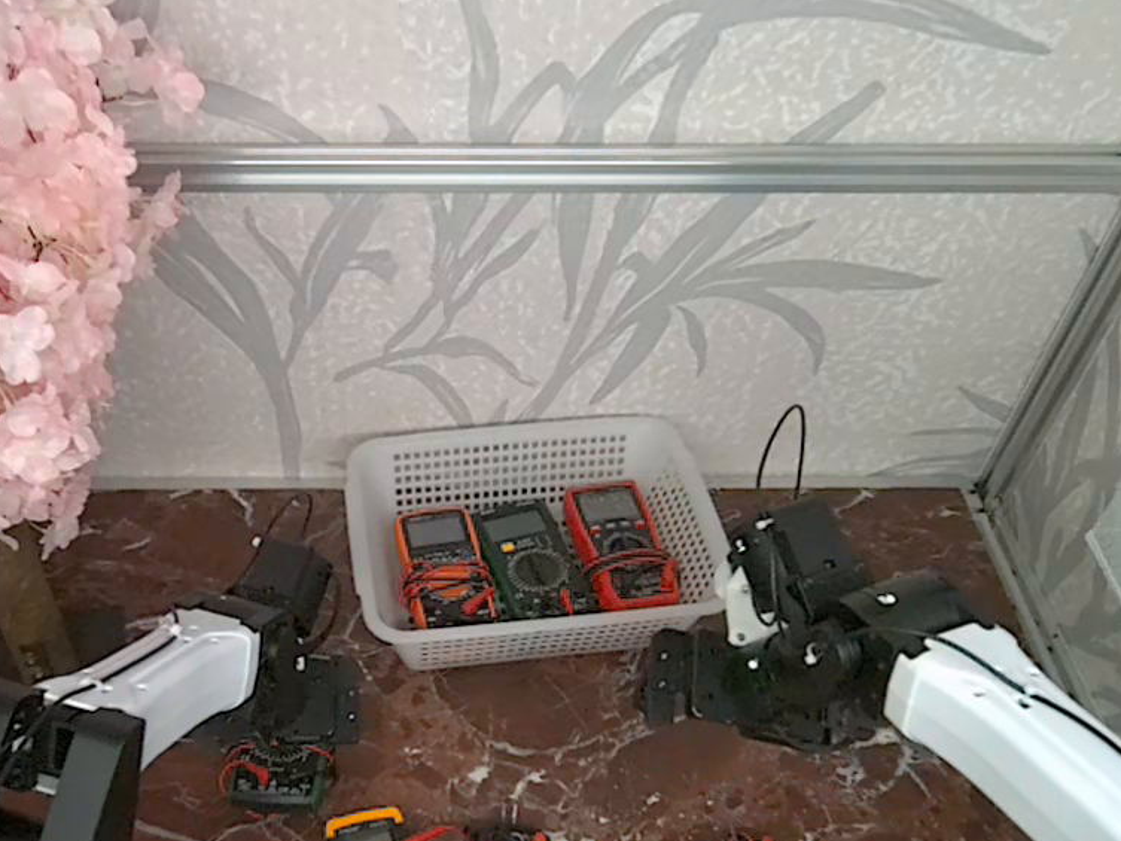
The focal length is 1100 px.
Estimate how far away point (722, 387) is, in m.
1.183
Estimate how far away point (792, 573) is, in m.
0.681
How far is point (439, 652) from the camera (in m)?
1.026
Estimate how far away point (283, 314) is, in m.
1.112
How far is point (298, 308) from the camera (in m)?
1.106
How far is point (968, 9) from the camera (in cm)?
88.5
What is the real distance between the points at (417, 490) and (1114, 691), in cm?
72.4
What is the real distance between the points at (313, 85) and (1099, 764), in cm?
77.5
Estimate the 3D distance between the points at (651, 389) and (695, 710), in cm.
52.3
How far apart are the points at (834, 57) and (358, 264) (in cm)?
45.3
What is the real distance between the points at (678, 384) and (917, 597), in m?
0.608
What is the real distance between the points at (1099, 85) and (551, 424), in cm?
57.1
